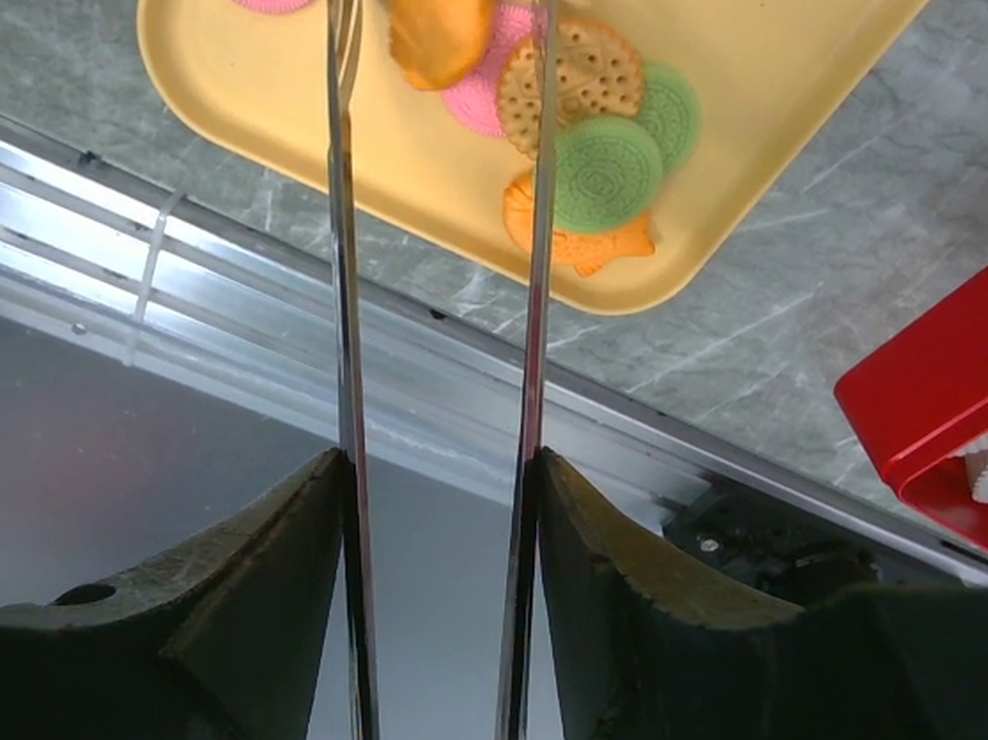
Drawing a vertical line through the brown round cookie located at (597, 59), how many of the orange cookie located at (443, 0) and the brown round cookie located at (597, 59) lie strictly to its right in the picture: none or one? none
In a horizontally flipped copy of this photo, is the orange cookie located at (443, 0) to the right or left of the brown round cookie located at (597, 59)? right
